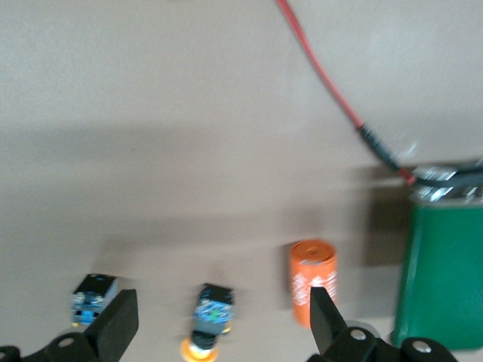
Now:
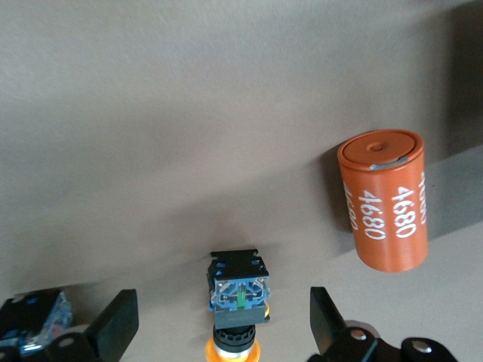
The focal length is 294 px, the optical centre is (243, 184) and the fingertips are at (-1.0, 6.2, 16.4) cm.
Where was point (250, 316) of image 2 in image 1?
[216, 328]
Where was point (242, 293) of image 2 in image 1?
[216, 311]
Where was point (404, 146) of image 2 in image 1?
[325, 255]
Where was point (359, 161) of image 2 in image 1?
[299, 256]
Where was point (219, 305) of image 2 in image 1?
[200, 314]
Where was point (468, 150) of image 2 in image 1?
[379, 266]
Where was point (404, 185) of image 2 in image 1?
[319, 276]
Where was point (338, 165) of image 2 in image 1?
[289, 254]
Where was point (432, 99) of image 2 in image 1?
[356, 231]
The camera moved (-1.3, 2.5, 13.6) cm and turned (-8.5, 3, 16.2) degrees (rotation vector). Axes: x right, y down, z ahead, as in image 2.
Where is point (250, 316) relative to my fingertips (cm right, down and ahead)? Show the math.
Match in image 1: (216, 328)
Lens distortion: small
Without the rotation = (216, 328) rotated by (8.5, -3, -16.2) degrees = (236, 282)
Disparity in y = 282 - 316 = -34 px
Pixels from centre = 282 - 184 = 98 px
Depth = (focal length * move down - pixels from centre * move ahead) / disparity = (294 * 2.5 - 98 * 13.6) / (-34) = (735 - 1332.8) / (-34) = -597.8 / (-34) = 17.6 cm
Right of the camera = (x - centre x) * depth / focal length = (250 - 243) * 17.6 / 294 = 0.4 cm
Down from the camera = (y - centre y) * depth / focal length = (316 - 184) * 17.6 / 294 = 7.9 cm
Offset = (right, down, depth) - fingertips = (0.4, 7.9, 17.6) - (-1.0, 6.2, 16.4) = (1.4, 1.7, 1.2) cm
Would closing now pinch that exact spot? no
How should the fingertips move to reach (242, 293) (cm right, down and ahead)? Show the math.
Match in image 1: (216, 311)
Lens distortion: small, but the parallax is too slight for a reliable depth
Depth ~ 17.6 cm
Right of the camera = (x - centre x) * depth / focal length = (242 - 243) * 17.6 / 294 = -0.1 cm
Down from the camera = (y - centre y) * depth / focal length = (293 - 184) * 17.6 / 294 = 6.5 cm
Offset = (right, down, depth) - fingertips = (-0.1, 6.5, 17.6) - (-1.0, 6.2, 16.4) = (0.9, 0.3, 1.2) cm
Would closing now pinch that exact spot? maybe
